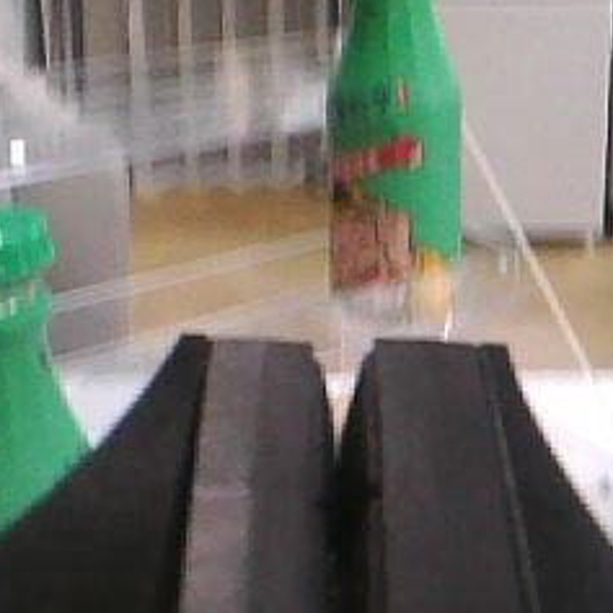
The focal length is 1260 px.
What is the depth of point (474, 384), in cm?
10.5
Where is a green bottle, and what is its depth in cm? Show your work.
Pixel: (397, 96)
Edges: (329, 102), (459, 102)
Size in the image = 459 - 329 = 130 px
Real size ≈ 6.1 cm
Depth = focal length * real size / size in the image = 1260 * 6.1 / 130 = 59.1 cm
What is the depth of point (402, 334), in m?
0.601
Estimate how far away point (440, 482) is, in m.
0.090
